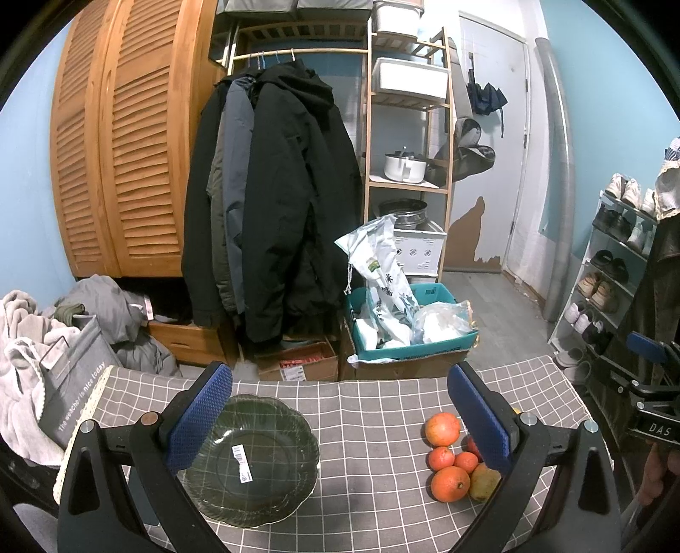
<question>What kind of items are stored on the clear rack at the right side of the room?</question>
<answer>Shoes</answer>
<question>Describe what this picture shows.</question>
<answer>Dark gripper arms reach over a checked cloth holding a dark green glass dish and some fruit, with hanging coats, storage shelves and a shoe rack in the background.</answer>
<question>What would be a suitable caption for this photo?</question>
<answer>A robot's workspace with a checked tablecloth in a cluttered room.</answer>
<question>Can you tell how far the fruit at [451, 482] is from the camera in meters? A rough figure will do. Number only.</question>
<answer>0.28</answer>
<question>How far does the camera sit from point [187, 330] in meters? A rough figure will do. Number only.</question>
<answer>0.84</answer>
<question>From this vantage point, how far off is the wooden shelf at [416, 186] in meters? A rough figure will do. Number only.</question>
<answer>0.79</answer>
